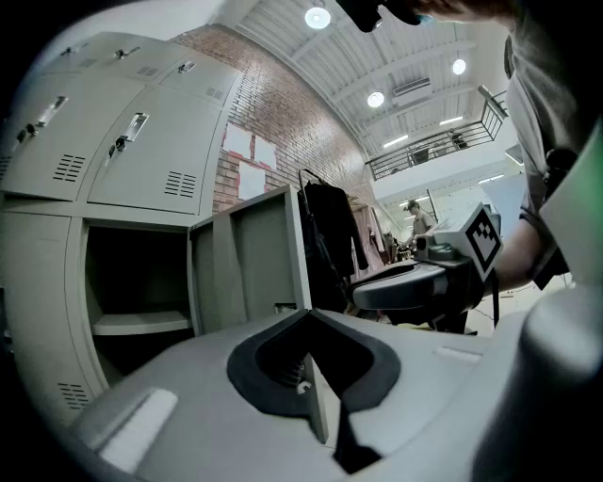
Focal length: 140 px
(1) How far is the spot at pixel column 379, row 204 from where the picture was taken, in metres? Return JSON.
Solution: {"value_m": 3.85}
(2) camera to the spot at pixel column 405, row 150 distance pls
Report lengths in metres. Return JSON.
Solution: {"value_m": 3.18}
(3) need distance the spot at pixel column 399, row 181 to the spot at pixel column 178, row 230
Report lengths in metres. Return JSON.
Solution: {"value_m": 4.38}
